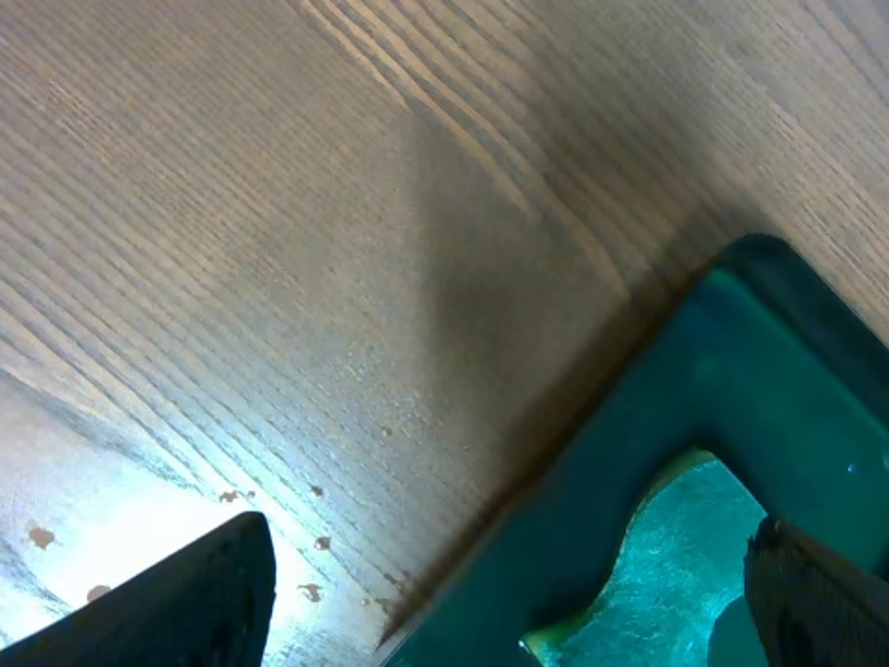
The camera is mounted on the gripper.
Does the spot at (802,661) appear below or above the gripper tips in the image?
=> Below
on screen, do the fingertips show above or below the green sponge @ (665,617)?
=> Above
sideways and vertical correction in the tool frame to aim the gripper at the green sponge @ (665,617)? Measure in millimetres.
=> Right 65 mm and down 144 mm
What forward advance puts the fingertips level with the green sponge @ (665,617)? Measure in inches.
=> 4.0 in
